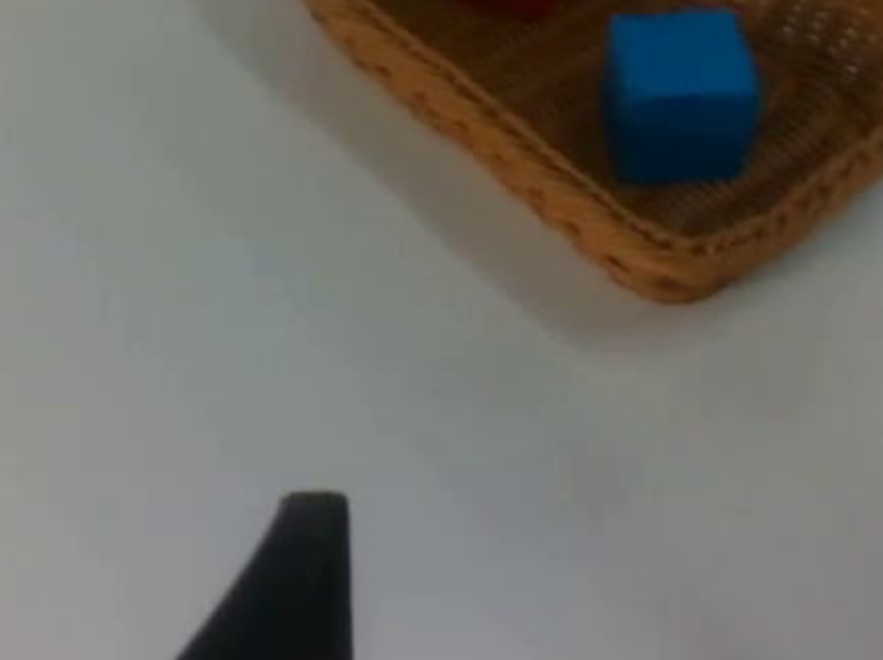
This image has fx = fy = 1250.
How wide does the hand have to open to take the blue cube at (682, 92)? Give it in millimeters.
63
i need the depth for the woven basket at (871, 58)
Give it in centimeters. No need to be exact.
53
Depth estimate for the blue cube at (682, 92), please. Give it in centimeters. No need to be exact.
48
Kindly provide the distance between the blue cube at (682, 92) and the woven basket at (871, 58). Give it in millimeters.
106
